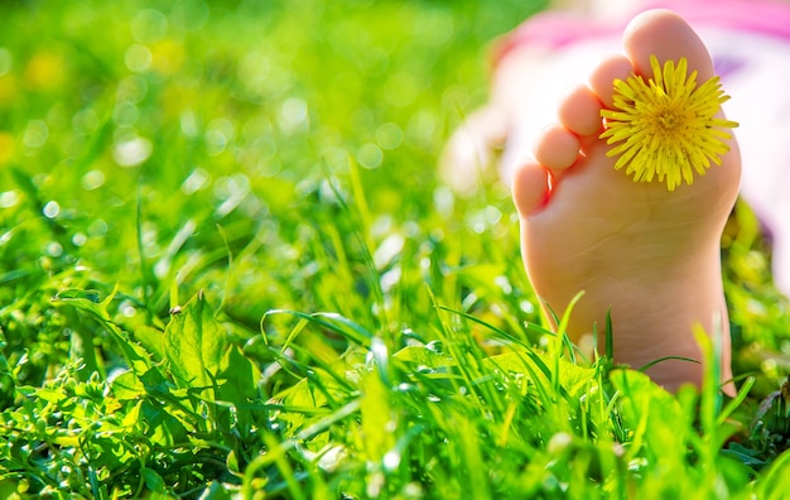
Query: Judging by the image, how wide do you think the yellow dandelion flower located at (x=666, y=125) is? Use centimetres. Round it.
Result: about 4 centimetres
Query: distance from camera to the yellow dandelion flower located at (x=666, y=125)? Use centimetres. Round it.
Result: about 41 centimetres
